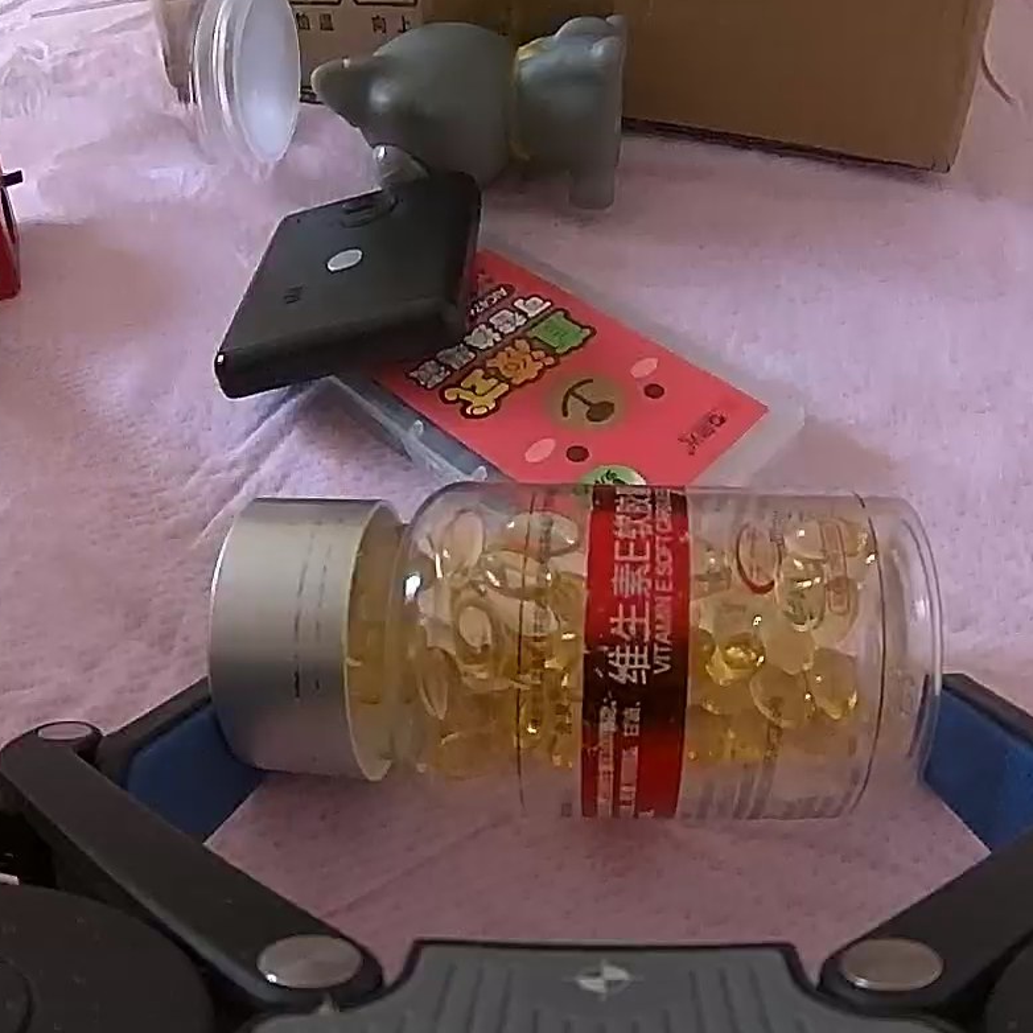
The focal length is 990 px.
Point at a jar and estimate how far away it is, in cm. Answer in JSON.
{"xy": [587, 649], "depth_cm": 10.8}
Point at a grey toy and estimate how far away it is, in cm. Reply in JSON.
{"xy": [448, 94], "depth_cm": 21.4}
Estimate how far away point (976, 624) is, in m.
0.163
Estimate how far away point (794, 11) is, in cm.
22.9
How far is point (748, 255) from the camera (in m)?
0.232
